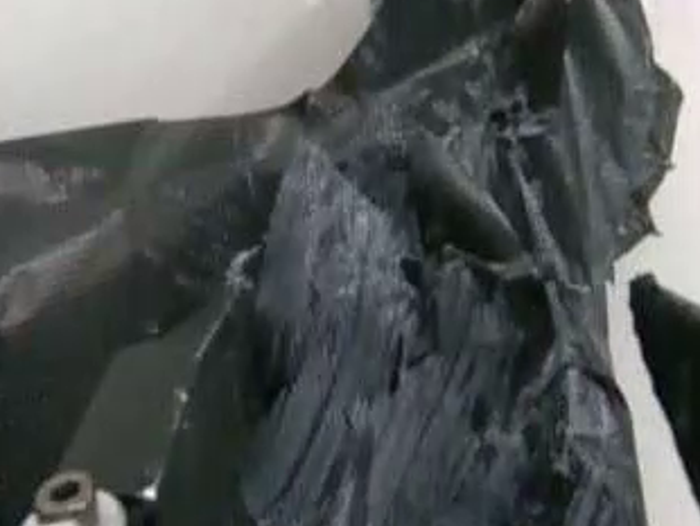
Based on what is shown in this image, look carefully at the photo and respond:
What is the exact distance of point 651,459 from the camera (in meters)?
0.192

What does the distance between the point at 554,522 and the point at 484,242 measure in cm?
3.4

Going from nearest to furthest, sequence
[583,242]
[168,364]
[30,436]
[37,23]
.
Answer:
1. [168,364]
2. [30,436]
3. [583,242]
4. [37,23]

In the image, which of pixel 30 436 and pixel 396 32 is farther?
pixel 396 32

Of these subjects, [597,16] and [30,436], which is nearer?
[30,436]

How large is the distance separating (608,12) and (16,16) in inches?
5.34

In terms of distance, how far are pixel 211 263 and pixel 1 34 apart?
0.316 feet

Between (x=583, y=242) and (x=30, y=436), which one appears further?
(x=583, y=242)

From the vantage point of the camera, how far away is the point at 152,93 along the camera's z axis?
18.2 centimetres

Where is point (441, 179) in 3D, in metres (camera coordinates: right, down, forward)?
(0.014, -0.009, 0.111)

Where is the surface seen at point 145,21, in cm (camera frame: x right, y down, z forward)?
(-4.9, -4.4, 18.1)

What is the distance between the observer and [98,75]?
18.0cm

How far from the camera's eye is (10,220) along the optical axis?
11.7 centimetres

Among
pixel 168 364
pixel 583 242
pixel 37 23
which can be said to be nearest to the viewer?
pixel 168 364

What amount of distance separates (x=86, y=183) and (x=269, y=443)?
4.4 cm

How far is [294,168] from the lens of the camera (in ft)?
0.375

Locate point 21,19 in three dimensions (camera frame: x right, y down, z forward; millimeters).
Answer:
(-78, -43, 179)

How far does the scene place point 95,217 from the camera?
116 millimetres

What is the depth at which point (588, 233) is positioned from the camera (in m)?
0.143

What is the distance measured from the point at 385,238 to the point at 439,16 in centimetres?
5.6

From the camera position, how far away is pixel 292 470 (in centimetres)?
10.6

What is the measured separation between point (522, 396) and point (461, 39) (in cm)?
6.5

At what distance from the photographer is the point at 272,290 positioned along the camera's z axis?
110 mm
